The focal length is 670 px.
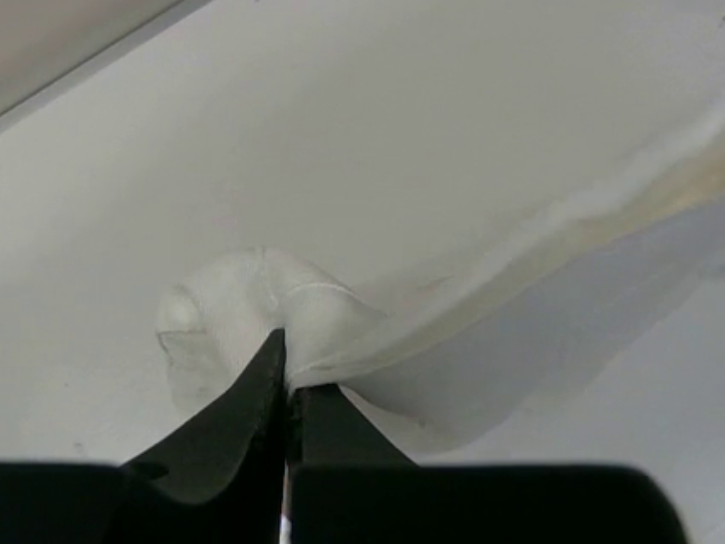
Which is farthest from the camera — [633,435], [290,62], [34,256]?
[290,62]

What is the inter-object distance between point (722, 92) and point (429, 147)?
248 millimetres

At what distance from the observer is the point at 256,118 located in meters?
0.58

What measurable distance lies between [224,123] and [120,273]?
159 mm

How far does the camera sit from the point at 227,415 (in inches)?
3.69

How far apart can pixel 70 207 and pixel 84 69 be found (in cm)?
13.6

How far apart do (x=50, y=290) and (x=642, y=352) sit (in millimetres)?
479

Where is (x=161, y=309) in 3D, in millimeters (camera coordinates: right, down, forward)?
(-163, 30, 534)

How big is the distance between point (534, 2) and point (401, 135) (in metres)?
0.17

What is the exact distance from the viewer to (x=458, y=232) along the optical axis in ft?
1.81

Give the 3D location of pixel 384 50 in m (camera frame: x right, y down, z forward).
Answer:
(0.019, -0.198, 0.596)

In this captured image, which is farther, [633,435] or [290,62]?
[290,62]

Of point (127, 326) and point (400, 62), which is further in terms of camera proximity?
point (400, 62)

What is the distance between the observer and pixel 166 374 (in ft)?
1.73

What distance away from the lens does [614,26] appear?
0.59 m

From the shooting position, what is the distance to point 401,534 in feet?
0.10

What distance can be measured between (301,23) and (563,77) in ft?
0.78

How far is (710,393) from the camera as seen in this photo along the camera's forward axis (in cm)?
51.6

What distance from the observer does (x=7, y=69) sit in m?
0.56

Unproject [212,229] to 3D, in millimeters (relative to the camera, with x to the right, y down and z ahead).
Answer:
(-127, -36, 558)

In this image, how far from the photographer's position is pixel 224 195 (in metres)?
0.57

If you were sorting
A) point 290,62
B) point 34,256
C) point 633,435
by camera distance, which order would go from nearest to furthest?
point 633,435 → point 34,256 → point 290,62
